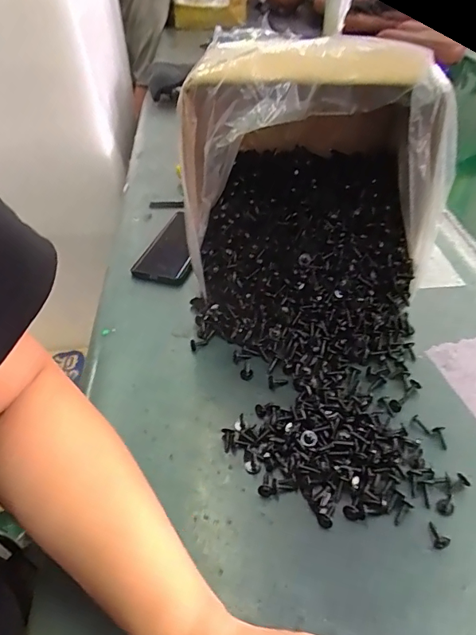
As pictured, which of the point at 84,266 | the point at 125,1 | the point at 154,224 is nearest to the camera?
the point at 154,224

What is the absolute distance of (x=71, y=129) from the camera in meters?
0.800

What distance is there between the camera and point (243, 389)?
1.581 ft

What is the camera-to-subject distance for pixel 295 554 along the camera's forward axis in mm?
356

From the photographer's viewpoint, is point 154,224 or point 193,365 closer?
point 193,365

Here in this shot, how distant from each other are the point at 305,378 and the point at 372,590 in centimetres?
19.8

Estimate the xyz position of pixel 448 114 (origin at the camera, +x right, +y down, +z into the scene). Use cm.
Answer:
(20.2, -19.5, 44.0)

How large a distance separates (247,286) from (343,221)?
0.137m

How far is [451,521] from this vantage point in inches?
14.45

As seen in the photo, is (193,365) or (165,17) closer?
(193,365)

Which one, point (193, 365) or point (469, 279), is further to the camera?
point (469, 279)

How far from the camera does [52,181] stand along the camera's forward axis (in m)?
0.833

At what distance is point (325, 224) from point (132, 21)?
1.629 m

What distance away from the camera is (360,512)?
0.373m

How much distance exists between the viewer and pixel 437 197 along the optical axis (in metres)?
0.503

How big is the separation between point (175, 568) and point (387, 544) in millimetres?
175

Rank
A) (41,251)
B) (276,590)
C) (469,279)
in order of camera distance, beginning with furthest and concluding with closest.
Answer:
(469,279)
(276,590)
(41,251)

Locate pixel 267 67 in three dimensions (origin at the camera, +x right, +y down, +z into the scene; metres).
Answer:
(0.036, -0.303, 0.555)

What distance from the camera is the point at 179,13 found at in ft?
5.694

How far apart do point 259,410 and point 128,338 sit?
0.189 m

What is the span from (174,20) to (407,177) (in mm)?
1671

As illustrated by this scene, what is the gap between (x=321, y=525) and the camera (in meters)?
0.370

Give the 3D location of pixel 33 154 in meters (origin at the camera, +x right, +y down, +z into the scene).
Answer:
(-0.370, -0.294, 0.828)
